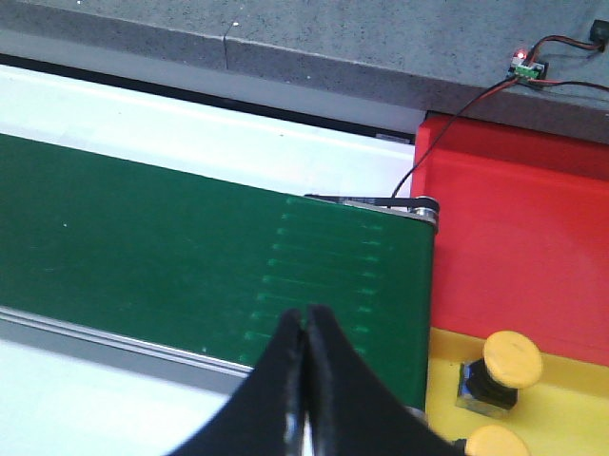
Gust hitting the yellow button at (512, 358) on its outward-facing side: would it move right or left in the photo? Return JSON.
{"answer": "left"}
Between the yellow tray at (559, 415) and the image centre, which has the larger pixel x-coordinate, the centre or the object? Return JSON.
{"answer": "the object"}
